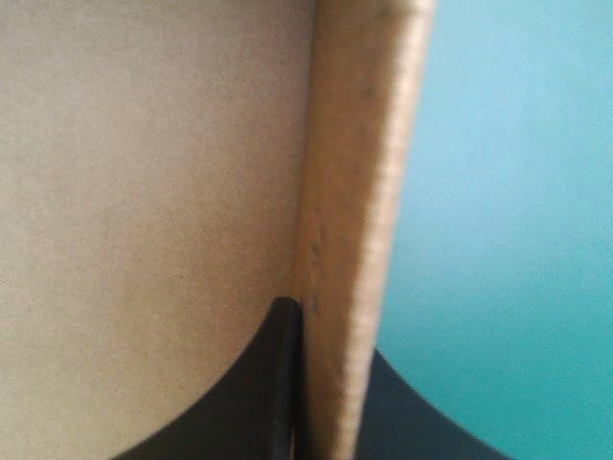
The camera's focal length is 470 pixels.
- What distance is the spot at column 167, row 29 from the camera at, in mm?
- 141 mm
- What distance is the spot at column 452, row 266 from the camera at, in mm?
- 178 mm
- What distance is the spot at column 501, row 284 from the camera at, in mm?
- 182 mm
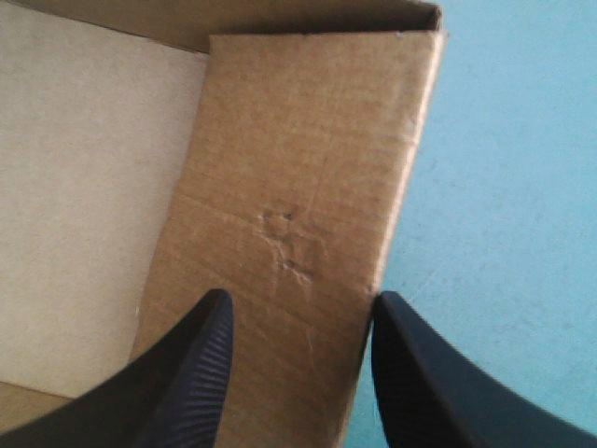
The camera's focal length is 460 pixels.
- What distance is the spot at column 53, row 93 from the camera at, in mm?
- 221 mm
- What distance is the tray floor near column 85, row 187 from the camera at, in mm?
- 221 mm
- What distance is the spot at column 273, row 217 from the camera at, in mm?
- 148 mm
